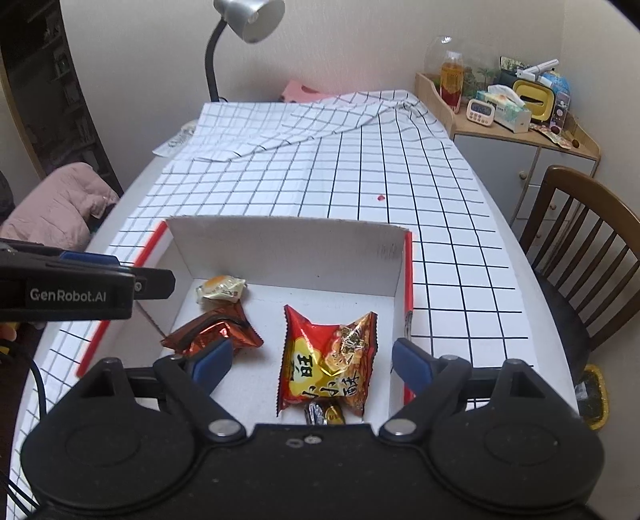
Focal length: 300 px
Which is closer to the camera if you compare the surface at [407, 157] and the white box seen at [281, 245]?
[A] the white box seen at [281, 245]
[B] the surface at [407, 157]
[A]
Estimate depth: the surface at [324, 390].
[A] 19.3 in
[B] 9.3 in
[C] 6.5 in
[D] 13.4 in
[B]
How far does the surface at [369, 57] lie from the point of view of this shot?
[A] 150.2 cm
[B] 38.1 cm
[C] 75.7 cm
[C]
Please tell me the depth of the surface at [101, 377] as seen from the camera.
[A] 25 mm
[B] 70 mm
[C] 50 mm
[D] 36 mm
[B]
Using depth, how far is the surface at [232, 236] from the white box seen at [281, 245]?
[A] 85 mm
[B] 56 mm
[B]
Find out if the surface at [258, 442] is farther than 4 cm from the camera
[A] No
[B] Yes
[B]
